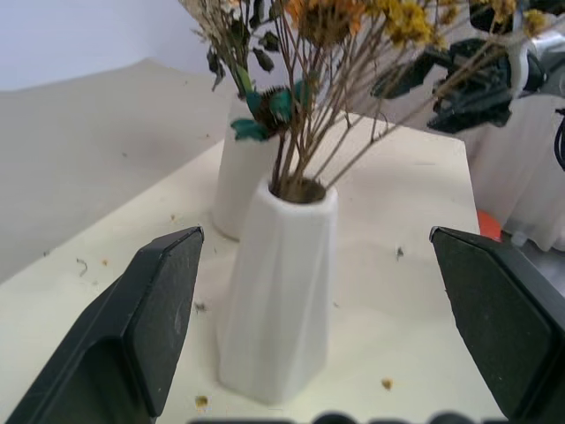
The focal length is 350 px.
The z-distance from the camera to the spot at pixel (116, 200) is 39.0 cm.
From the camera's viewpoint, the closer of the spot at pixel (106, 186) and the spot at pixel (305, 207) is the spot at pixel (305, 207).
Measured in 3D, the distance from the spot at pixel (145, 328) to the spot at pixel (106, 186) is 39.5 cm.
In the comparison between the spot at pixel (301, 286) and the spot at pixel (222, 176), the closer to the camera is the spot at pixel (301, 286).
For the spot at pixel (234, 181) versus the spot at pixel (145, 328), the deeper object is the spot at pixel (234, 181).
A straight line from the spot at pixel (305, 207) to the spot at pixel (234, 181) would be 16.4 cm long.
